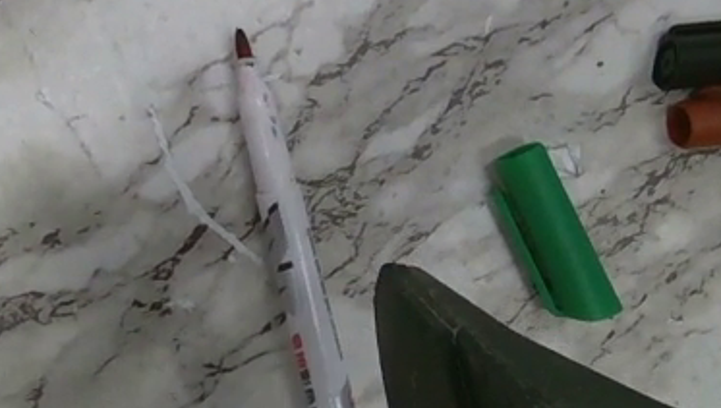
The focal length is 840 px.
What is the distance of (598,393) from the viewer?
9.5 centimetres

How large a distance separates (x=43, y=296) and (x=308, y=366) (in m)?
0.061

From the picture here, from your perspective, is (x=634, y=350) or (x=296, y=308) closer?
(x=296, y=308)

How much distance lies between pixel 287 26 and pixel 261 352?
74mm

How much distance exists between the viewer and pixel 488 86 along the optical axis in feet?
0.647

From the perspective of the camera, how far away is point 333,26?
0.188 m

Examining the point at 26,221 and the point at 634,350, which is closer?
the point at 26,221

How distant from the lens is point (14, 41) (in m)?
0.174

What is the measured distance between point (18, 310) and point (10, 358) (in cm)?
1.1

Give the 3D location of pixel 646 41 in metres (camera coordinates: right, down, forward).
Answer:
(0.064, -0.037, 0.204)

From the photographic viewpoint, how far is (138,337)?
18.6 cm

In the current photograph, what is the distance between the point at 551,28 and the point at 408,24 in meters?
0.033

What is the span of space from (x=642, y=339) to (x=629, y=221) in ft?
0.093

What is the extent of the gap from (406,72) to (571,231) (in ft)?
0.164

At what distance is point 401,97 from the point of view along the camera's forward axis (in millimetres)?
193

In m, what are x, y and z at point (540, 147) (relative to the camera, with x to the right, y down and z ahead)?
(0.038, -0.012, 0.192)

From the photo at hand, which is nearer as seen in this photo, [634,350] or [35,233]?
[35,233]

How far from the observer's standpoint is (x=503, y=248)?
0.663ft

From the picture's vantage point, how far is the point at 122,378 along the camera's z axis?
0.187m

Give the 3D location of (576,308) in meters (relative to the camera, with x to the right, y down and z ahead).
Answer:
(0.046, 0.023, 0.197)

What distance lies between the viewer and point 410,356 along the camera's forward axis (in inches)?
5.24
